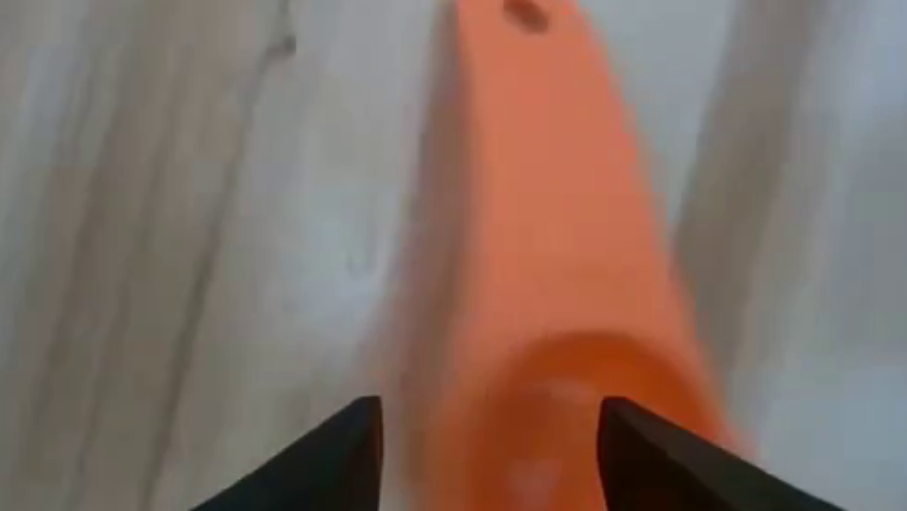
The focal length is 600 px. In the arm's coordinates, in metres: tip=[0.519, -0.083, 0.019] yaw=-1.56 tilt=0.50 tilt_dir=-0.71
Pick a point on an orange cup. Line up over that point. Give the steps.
Orange cup: pixel (558, 411)
Spot straight below the gripper: (496, 425)
Offset right in the picture ~ 0.012 m
Offset up in the picture ~ 0.002 m
Picture right, in the arm's axes = (cos(yaw), sin(yaw)) = (cos(-1.56), sin(-1.56)) = (0.011, -1.000)
Picture up, in the arm's axes = (-sin(yaw), cos(yaw)) = (1.000, 0.011)
Move = offset right * picture right + offset up * picture up = 0.012 * (0.011, -1.000) + 0.002 * (1.000, 0.011) = (0.002, -0.012) m
Goal = tip + move = (0.519, -0.083) + (0.002, -0.012) = (0.521, -0.095) m
Length of the move = sqrt(0.002**2 + (-0.012)**2) = 0.012 m
Lined up already (within 0.02 m)? 0.012 < 0.02, so yes
